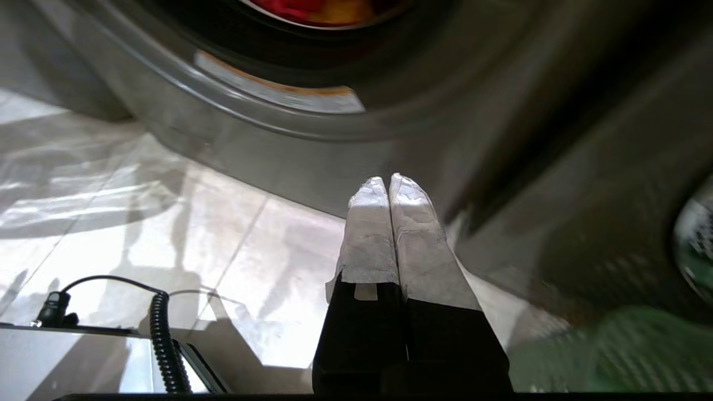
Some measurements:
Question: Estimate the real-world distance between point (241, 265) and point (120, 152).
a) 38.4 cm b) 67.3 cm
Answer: a

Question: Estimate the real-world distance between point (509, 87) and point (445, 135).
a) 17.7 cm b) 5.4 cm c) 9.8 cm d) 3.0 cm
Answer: c

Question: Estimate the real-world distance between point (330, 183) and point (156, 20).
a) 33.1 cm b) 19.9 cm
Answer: a

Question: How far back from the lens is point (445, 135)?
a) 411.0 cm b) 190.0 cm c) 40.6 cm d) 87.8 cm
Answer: c

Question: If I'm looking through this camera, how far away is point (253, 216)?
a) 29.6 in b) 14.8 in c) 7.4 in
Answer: a

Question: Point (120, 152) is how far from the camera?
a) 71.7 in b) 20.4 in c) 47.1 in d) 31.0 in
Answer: d

